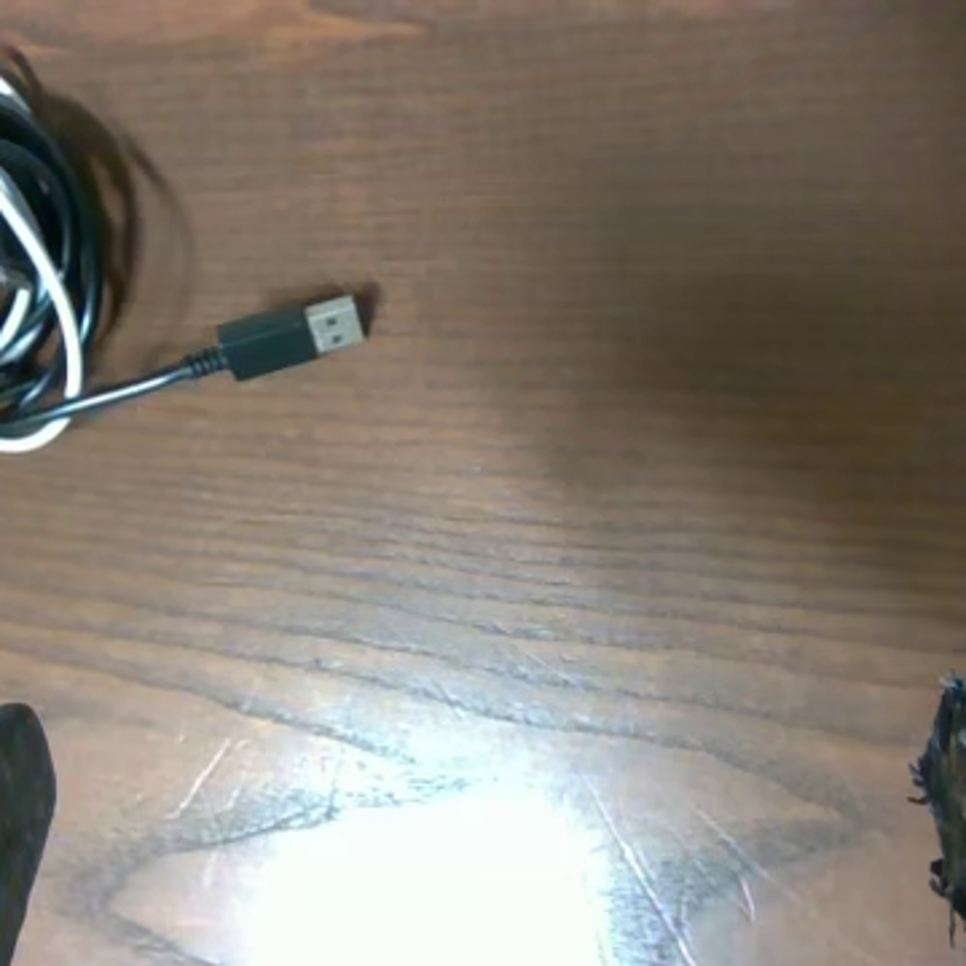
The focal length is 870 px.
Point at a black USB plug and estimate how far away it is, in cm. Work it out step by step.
Pixel: (291, 339)
Edges: (219, 356), (363, 315)
Size in the image = sqrt((363 - 219)^2 + (356 - 315)^2) = 150 px
Actual size ≈ 3.6 cm
Depth = focal length * actual size / size in the image = 870 * 3.6 / 150 = 20.9 cm
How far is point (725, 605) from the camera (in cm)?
19.1
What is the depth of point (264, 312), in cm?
21.5
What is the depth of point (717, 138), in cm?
19.9
